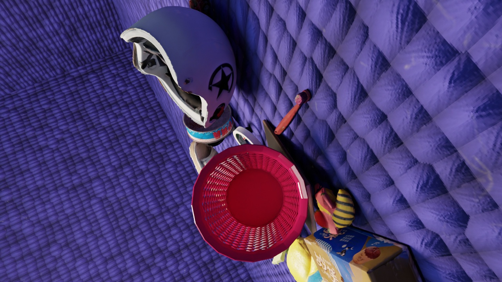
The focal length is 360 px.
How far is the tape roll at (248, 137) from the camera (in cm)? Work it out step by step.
Edge pixels: (239, 126), (260, 145)
True size ≈ 6.8 cm
Size in the image = √((260 - 239)² + (145 - 126)²) = 28 px
Distance from the camera = focal length · true size / size in the image = 360 · 6.8 / 28 = 87.4 cm
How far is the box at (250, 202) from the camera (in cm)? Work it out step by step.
Edge pixels: (253, 169), (253, 228)
True size ≈ 14.7 cm
Size in the image = 228 - 169 = 59 px
Distance from the camera = focal length · true size / size in the image = 360 · 14.7 / 59 = 89.7 cm
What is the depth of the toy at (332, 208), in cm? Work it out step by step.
Edge pixels: (330, 189), (330, 233)
True size ≈ 7.0 cm
Size in the image = 233 - 189 = 44 px
Distance from the camera = focal length · true size / size in the image = 360 · 7.0 / 44 = 57.3 cm
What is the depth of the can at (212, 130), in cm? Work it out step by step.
Edge pixels: (187, 132), (233, 122)
True size ≈ 12.6 cm
Size in the image = √((233 - 187)² + (132 - 122)²) = 47 px
Distance from the camera = focal length · true size / size in the image = 360 · 12.6 / 47 = 96.5 cm
